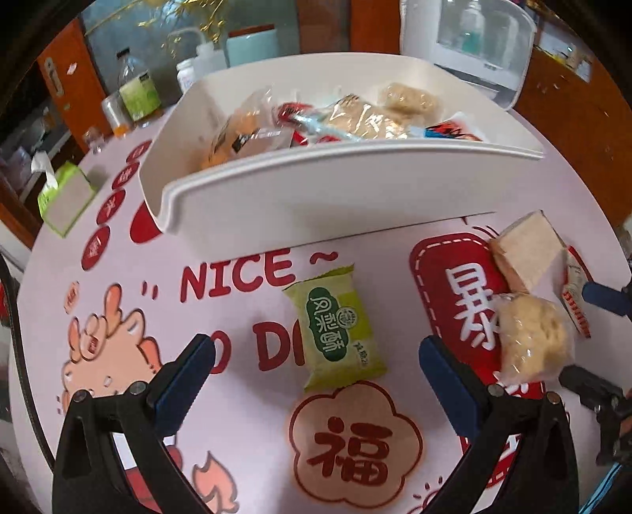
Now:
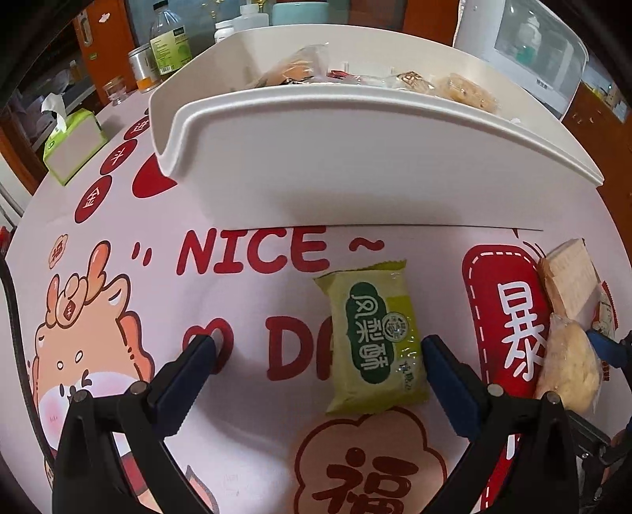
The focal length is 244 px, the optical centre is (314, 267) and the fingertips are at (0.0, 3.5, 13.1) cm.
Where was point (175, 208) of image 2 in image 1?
[169, 250]
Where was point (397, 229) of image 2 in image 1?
[349, 239]
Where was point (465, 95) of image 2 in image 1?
[405, 102]
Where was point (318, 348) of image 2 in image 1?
[294, 342]
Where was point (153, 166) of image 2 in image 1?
[145, 214]
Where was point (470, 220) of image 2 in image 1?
[415, 219]
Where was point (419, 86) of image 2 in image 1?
[356, 108]
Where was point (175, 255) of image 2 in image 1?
[177, 287]
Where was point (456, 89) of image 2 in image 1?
[396, 99]
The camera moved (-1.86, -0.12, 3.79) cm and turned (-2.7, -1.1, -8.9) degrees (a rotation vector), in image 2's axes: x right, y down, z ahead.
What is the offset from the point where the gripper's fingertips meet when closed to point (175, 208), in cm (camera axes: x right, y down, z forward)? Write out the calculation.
Match in image 1: (169, 250)
Lens distortion: too large to triangulate
Estimated depth ≈ 15.3 cm
Right of the camera ≈ -10.1 cm
Down from the camera ≈ -4.3 cm
From the fingertips = (right, down, depth) - fingertips = (-10.1, -4.3, 15.3) - (0.0, 3.5, 13.1) = (-10.1, -7.8, 2.2) cm
If I closed now, would that point be between the fingertips? no
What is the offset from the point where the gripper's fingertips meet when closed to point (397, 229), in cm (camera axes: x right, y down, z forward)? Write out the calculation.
Match in image 1: (349, 239)
Lens distortion: too large to triangulate
Estimated depth ≈ 14.4 cm
Right of the camera ≈ 5.1 cm
Down from the camera ≈ -2.4 cm
From the fingertips = (right, down, depth) - fingertips = (5.1, -2.4, 14.4) - (0.0, 3.5, 13.1) = (5.1, -5.9, 1.3) cm
If I closed now, would that point be between the fingertips? no
